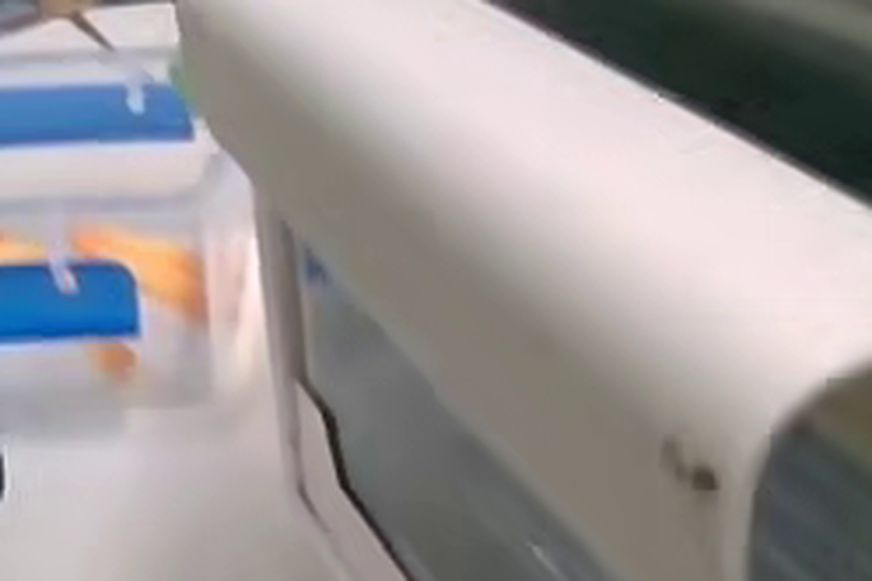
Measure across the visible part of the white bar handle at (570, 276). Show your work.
Physical span ≈ 3.3 cm
Opposite edges: (484, 443), (664, 95)
Span in the image = √((664 − 484)² + (443 − 95)²) = 392 px
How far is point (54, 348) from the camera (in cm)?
38.8
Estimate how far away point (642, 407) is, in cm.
8.7
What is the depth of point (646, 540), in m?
0.090
